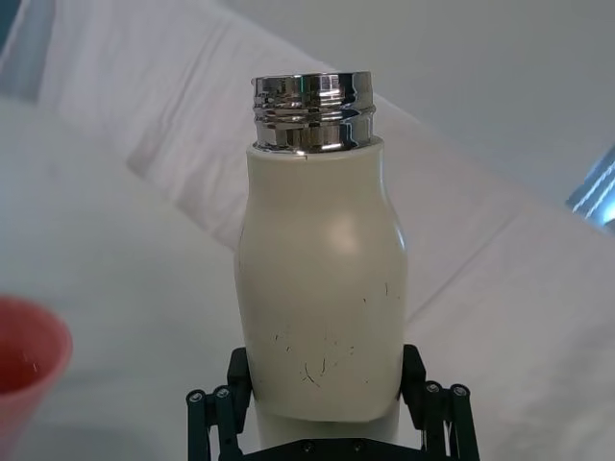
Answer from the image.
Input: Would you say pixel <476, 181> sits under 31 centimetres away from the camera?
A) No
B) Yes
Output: A) No
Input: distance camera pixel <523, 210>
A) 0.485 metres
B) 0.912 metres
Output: A) 0.485 metres
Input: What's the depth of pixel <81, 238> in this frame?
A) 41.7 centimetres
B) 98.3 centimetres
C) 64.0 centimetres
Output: A) 41.7 centimetres
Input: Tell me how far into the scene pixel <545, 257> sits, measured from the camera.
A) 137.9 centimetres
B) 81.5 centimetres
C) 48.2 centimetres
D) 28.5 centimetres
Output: C) 48.2 centimetres
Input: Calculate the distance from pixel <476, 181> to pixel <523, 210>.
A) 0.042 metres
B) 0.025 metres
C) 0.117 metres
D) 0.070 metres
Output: D) 0.070 metres
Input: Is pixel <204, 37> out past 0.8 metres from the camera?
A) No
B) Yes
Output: A) No
